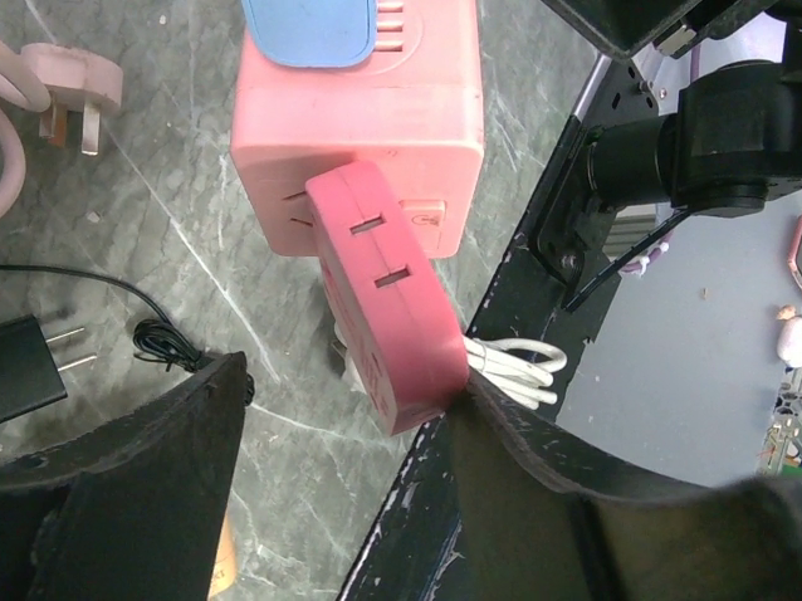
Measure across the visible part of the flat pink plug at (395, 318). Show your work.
Real span ≈ 5.7 cm
Edges: (331, 171), (438, 414)
Span in pixels = sqrt((438 - 331)^2 + (414 - 171)^2) = 266 px
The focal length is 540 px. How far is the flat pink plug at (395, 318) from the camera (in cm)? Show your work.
Depth = focal length * real span / span in pixels = 540 * 5.7 / 266 = 11.6 cm
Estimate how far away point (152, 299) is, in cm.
25.4
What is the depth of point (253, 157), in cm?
12.1
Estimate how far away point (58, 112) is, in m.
0.220
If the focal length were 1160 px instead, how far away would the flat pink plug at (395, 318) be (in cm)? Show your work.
Depth = focal length * real span / span in pixels = 1160 * 5.7 / 266 = 24.9 cm
